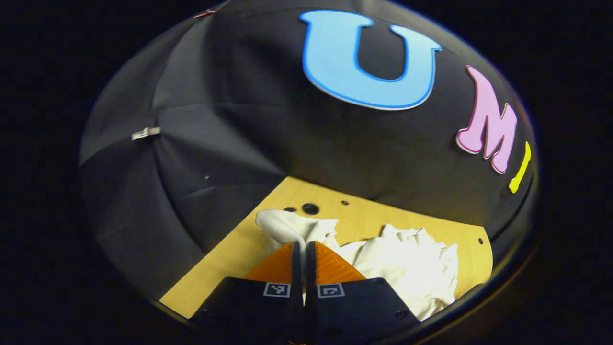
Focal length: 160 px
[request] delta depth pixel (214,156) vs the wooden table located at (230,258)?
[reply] It's 19.9 centimeters deeper.
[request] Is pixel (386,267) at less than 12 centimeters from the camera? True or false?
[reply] False
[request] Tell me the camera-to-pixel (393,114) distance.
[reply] About 28.2 centimeters from the camera.
